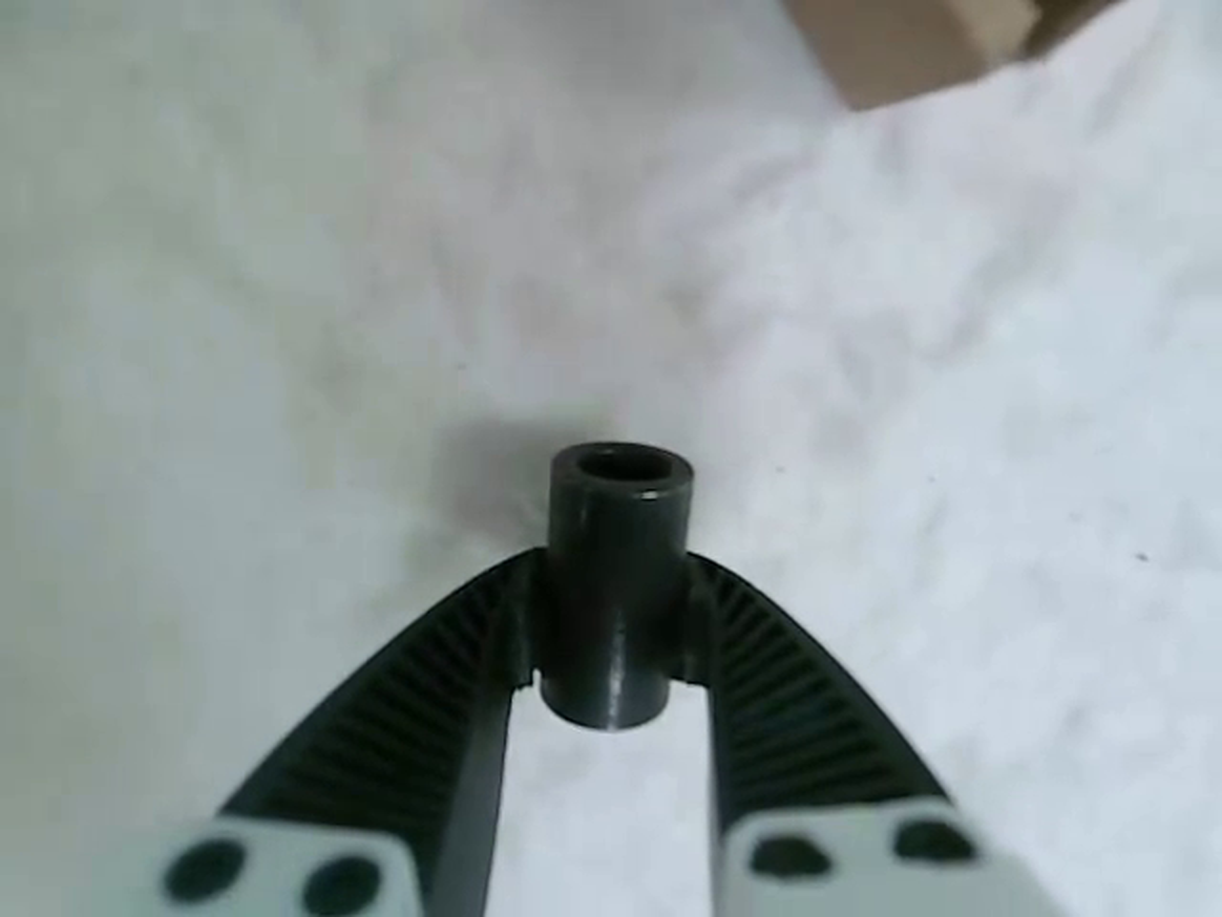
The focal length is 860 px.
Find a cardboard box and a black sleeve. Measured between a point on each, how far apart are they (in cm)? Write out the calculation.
Cardboard box: pixel (917, 39), depth ≈ 8.7 cm
Black sleeve: pixel (615, 518), depth ≈ 10.6 cm
Gap in the image plane ≈ 5.8 cm
Depth gap = 10.6 − 8.7 = 1.9 cm
Straight-line distance = √(gap in the image plane² + depth gap²) = √(5.8² + 1.9²) = 6.1 cm
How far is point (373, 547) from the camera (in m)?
0.13
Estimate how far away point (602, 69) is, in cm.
11.2
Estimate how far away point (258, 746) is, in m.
0.14
